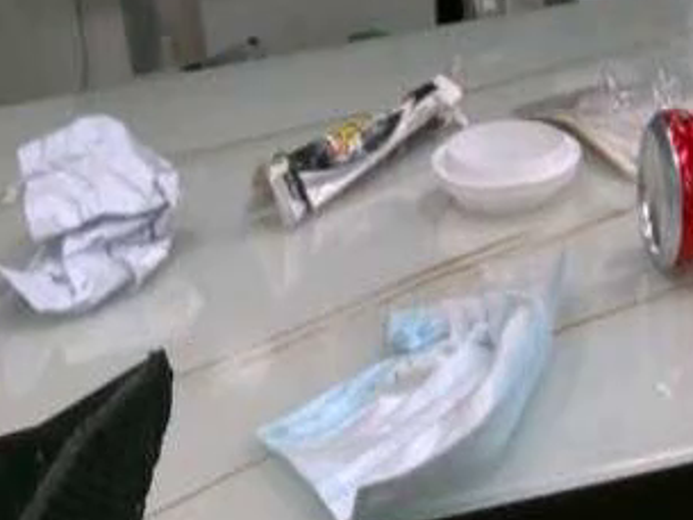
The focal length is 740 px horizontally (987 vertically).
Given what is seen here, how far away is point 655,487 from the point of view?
0.814ft

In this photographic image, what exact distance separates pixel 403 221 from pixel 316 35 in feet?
7.264

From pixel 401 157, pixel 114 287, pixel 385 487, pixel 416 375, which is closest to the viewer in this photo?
pixel 385 487

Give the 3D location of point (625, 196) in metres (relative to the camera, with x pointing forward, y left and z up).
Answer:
(0.434, -0.168, 0.029)

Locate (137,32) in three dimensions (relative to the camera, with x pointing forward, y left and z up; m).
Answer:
(2.026, 0.538, 0.439)

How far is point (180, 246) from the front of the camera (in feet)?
1.605

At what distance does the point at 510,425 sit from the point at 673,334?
0.095 metres

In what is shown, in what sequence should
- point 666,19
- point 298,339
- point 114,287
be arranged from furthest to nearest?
point 666,19, point 114,287, point 298,339

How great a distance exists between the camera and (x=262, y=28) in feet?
8.571

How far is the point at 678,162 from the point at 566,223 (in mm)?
98

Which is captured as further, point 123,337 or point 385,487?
point 123,337

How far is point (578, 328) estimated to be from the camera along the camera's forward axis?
0.326 meters

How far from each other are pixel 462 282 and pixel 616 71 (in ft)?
1.206

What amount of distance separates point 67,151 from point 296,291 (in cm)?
18.0

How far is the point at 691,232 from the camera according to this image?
32.8cm

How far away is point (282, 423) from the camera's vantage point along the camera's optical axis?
0.974ft

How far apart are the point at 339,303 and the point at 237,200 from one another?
0.595 feet

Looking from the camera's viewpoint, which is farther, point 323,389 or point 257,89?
point 257,89

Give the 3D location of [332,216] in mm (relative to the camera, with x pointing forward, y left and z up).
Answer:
(484, 8, 21)

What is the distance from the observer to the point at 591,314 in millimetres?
334

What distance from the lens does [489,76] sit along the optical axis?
2.375 feet

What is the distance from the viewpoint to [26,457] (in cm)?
9.2

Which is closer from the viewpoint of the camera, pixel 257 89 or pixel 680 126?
pixel 680 126
